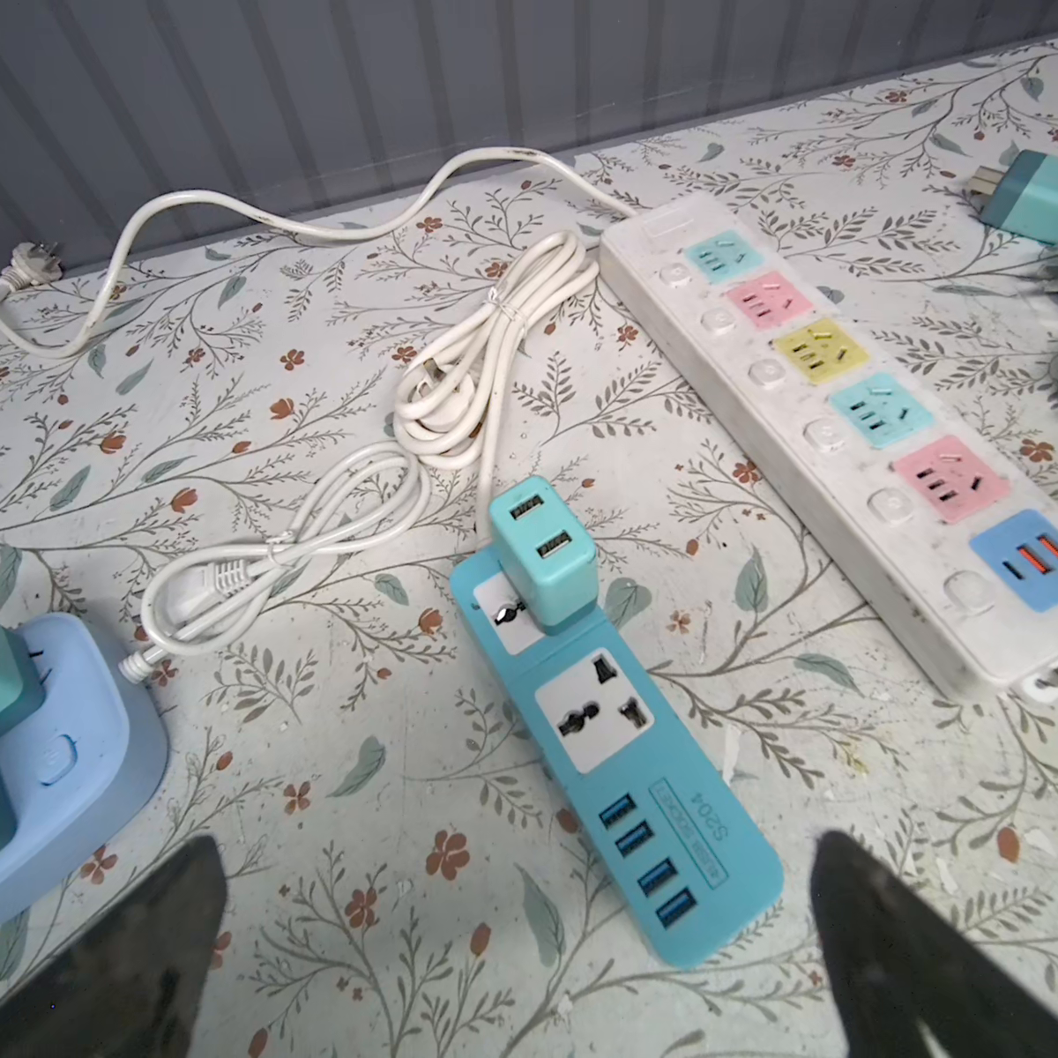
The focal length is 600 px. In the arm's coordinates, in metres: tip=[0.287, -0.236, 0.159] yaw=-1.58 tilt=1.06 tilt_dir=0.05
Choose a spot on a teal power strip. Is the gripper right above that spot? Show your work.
Teal power strip: at (629, 761)
Going straight down, the gripper lands at: (554, 917)
Gap right in the picture: about 0.030 m
Gap up in the picture: about 0.043 m
Picture right, in the arm's axes = (cos(yaw), sin(yaw)) = (cos(-1.58), sin(-1.58)) = (-0.009, -1.000)
Picture up, in the arm's axes = (-sin(yaw), cos(yaw)) = (1.000, -0.009)
Move = gap right * picture right + gap up * picture up = 0.030 * (-0.009, -1.000) + 0.043 * (1.000, -0.009) = (0.043, -0.030) m
New position = tip + move = (0.287, -0.236) + (0.043, -0.030) = (0.330, -0.266) m
Length of the move = sqrt(0.043^2 + (-0.030)^2) = 0.052 m
Lined up (within 0.02 m)? 0.052 >= 0.02, so no
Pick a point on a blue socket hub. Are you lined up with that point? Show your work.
Blue socket hub: at (52, 778)
Going straight down, the gripper lands at: (554, 917)
Gap right in the picture: about -0.193 m
Gap up in the picture: about 0.044 m
Picture right, in the arm's axes = (cos(yaw), sin(yaw)) = (cos(-1.58), sin(-1.58)) = (-0.009, -1.000)
Picture up, in the arm's axes = (-sin(yaw), cos(yaw)) = (1.000, -0.009)
Move = gap right * picture right + gap up * picture up = -0.193 * (-0.009, -1.000) + 0.044 * (1.000, -0.009) = (0.046, 0.193) m
New position = tip + move = (0.287, -0.236) + (0.046, 0.193) = (0.333, -0.043) m
Length of the move = sqrt(0.046^2 + 0.193^2) = 0.198 m
Lined up (within 0.02 m)? 0.198 >= 0.02, so no
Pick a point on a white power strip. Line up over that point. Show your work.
White power strip: at (860, 429)
Going straight down, the gripper lands at: (554, 917)
Gap right in the picture: about 0.149 m
Gap up in the picture: about 0.175 m
Picture right, in the arm's axes = (cos(yaw), sin(yaw)) = (cos(-1.58), sin(-1.58)) = (-0.009, -1.000)
Picture up, in the arm's axes = (-sin(yaw), cos(yaw)) = (1.000, -0.009)
Move = gap right * picture right + gap up * picture up = 0.149 * (-0.009, -1.000) + 0.175 * (1.000, -0.009) = (0.174, -0.151) m
New position = tip + move = (0.287, -0.236) + (0.174, -0.151) = (0.461, -0.387) m
Length of the move = sqrt(0.174^2 + (-0.151)^2) = 0.230 m
Already lined up (within 0.02 m)? 0.230 >= 0.02, so no
